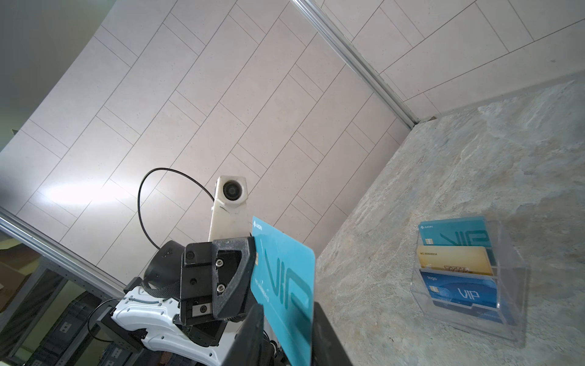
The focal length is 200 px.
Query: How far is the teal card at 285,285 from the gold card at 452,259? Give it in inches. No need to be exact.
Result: About 12 in, straight-line.
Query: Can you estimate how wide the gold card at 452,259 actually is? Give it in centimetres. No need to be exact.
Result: Just about 3 cm.
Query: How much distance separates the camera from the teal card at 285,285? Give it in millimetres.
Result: Roughly 101 mm from the viewpoint.
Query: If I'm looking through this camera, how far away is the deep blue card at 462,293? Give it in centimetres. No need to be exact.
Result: The camera is 27 cm from the deep blue card at 462,293.
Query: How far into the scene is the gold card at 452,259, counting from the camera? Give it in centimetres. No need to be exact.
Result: Approximately 28 cm.
